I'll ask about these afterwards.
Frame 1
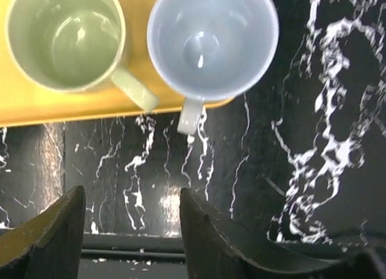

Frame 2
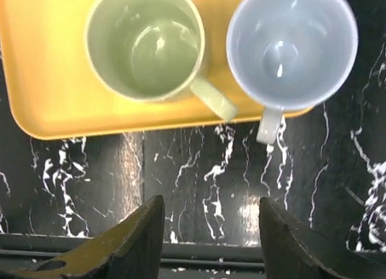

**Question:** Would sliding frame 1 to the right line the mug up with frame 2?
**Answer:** yes

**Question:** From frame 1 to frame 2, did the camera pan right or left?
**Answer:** left

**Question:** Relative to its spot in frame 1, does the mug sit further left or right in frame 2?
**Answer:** right

